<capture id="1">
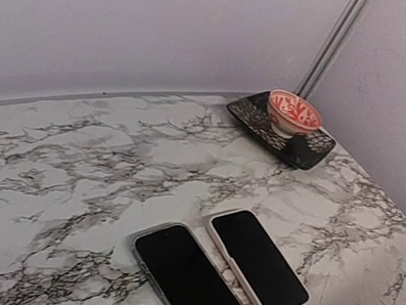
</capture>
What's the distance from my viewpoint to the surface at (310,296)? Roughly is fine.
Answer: Around 15 inches.
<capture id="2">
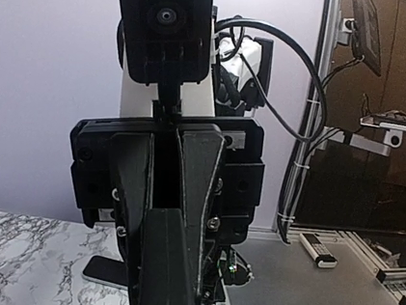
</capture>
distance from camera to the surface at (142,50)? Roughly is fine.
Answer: Around 5 inches.
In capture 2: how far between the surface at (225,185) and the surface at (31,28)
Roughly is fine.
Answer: Around 28 inches.
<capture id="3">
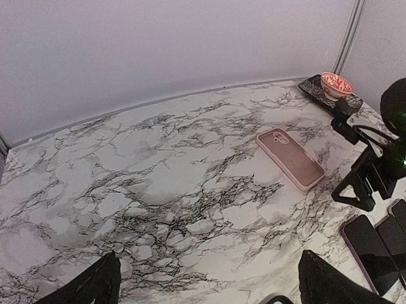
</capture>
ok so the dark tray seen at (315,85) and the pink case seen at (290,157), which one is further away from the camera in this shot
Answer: The dark tray.
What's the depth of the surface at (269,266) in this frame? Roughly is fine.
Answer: Around 10 inches.
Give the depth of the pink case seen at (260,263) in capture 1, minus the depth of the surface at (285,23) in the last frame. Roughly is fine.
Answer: -5 inches.
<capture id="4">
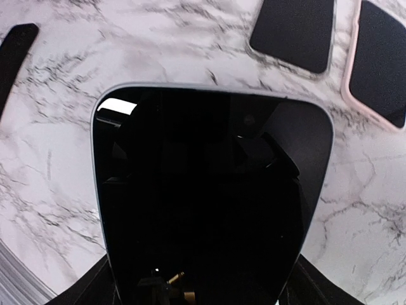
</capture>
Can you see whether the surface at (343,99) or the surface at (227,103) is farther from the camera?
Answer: The surface at (343,99).
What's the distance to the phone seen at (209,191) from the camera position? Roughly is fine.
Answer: Around 3 inches.
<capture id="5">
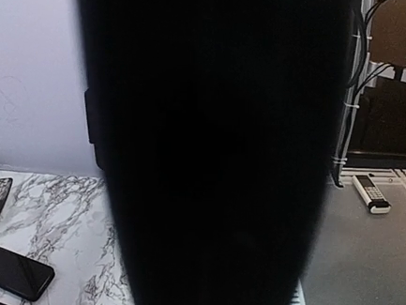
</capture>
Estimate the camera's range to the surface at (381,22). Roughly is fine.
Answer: Around 24 inches.
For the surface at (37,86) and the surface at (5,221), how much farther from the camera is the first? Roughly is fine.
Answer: Around 6 inches.
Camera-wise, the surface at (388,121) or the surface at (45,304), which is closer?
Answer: The surface at (45,304).
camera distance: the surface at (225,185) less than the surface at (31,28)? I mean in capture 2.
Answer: Yes.
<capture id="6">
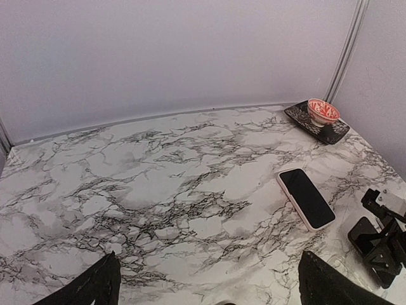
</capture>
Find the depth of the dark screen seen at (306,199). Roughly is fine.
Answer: Around 16 inches.
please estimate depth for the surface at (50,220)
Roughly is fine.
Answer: Around 12 inches.
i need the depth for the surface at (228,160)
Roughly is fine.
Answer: Around 19 inches.
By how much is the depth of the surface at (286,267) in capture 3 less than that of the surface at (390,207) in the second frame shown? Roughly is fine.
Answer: 105 inches.
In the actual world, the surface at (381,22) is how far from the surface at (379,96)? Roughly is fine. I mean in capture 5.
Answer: Around 83 inches.
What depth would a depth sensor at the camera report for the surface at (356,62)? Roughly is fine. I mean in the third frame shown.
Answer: Around 26 inches.
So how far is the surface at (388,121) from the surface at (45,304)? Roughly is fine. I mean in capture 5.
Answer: Around 113 inches.
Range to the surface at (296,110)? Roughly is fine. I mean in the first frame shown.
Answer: Around 27 inches.
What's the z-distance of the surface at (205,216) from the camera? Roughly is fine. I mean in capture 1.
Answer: Around 17 inches.
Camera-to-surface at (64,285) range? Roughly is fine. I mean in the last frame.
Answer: Around 9 inches.
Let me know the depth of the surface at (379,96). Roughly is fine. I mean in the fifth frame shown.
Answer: Around 95 inches.
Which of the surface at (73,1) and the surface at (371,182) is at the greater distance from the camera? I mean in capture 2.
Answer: The surface at (371,182).
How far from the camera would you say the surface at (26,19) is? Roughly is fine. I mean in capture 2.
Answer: Around 26 inches.
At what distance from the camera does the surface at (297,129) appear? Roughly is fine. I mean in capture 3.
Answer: Around 19 inches.
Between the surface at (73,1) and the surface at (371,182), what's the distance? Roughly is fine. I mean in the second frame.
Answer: Around 115 inches.
